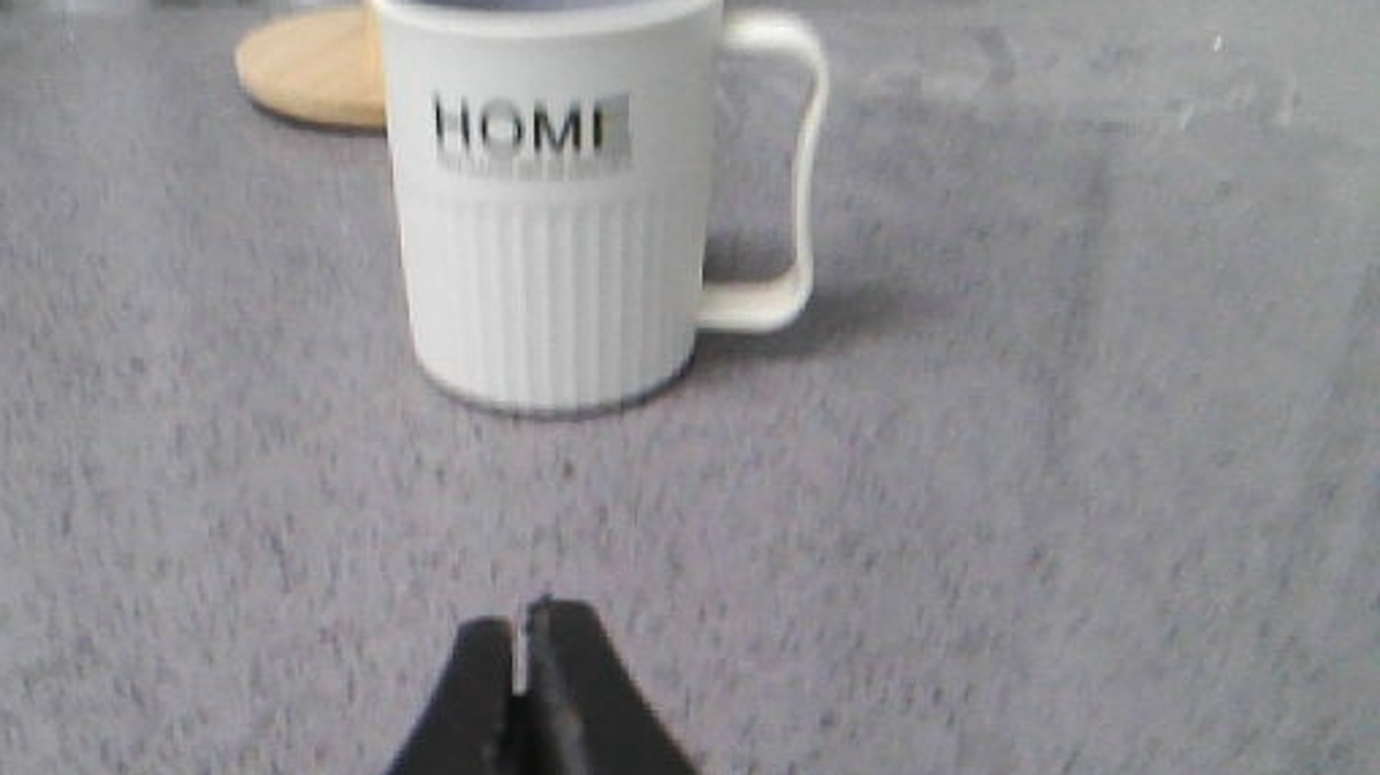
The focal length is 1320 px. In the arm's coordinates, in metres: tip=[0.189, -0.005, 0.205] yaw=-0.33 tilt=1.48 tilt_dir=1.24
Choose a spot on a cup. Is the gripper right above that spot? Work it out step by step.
Cup: pixel (551, 52)
Spot straight below the gripper: below the image
Error right in the image ~ 0.011 m
Error up in the image ~ 0.175 m
Image right, in the arm's axes = (cos(yaw), sin(yaw)) = (cos(-0.33), sin(-0.33)) = (0.946, -0.324)
Image up, in the arm's axes = (-sin(yaw), cos(yaw)) = (0.324, 0.946)
Move = error right * image right + error up * image up = 0.011 * (0.946, -0.324) + 0.175 * (0.324, 0.946) = (0.067, 0.162) m
Goal = tip + move = (0.189, -0.005) + (0.067, 0.162) = (0.256, 0.157) m
Length of the move = sqrt(0.067**2 + 0.162**2) = 0.175 m
Lined up (within 0.02 m)? 0.175 >= 0.02, so no
